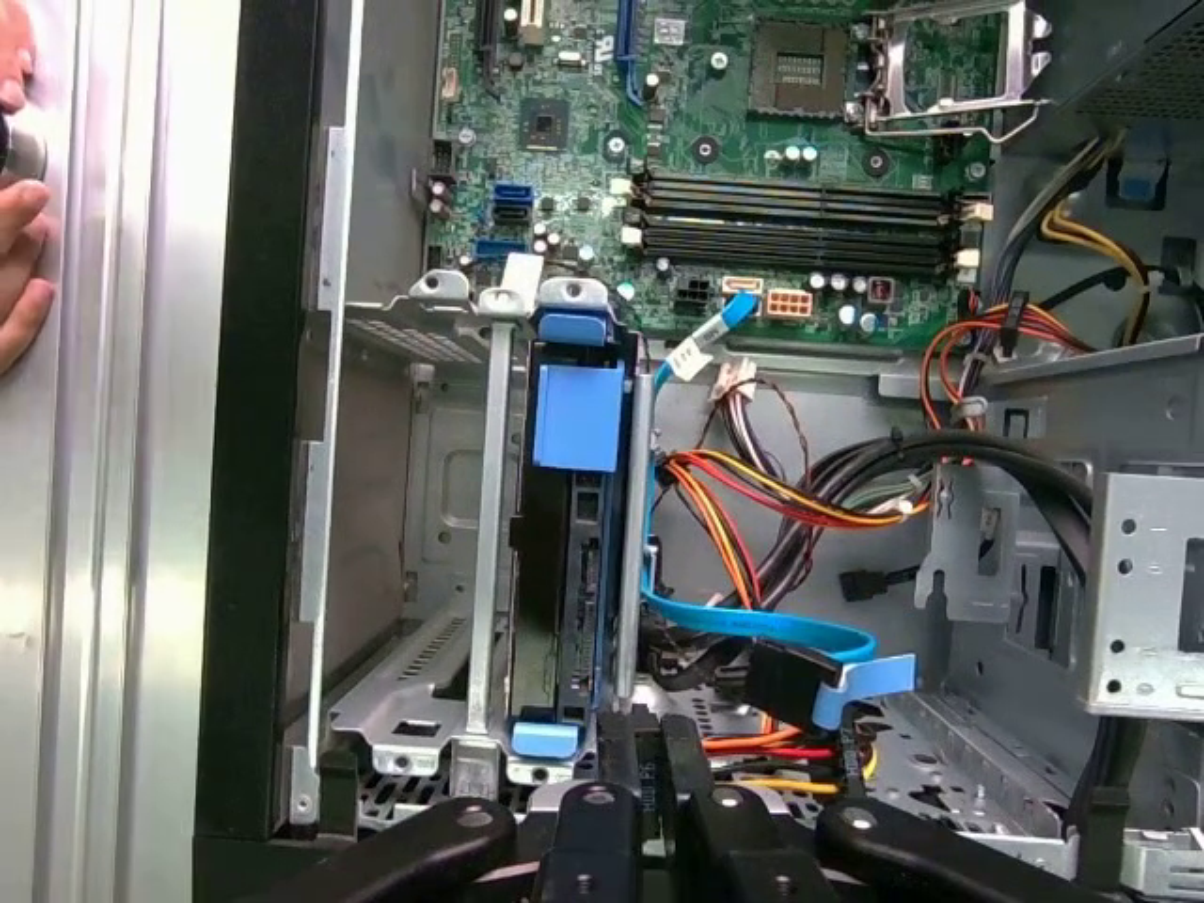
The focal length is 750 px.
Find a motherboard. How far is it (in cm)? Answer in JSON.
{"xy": [674, 149], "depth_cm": 32.5}
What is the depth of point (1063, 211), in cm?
33.1
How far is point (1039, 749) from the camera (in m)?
0.260
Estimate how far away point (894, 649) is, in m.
0.343
